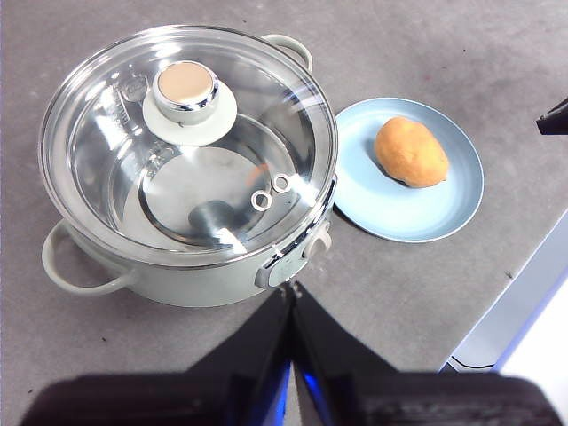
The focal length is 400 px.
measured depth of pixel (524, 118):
56.2 cm
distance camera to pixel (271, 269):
33.5 cm
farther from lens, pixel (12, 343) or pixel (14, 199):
pixel (14, 199)
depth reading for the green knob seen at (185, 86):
29.2 cm
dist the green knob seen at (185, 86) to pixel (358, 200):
25.7 cm
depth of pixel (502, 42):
62.5 cm
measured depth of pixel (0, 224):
44.0 cm
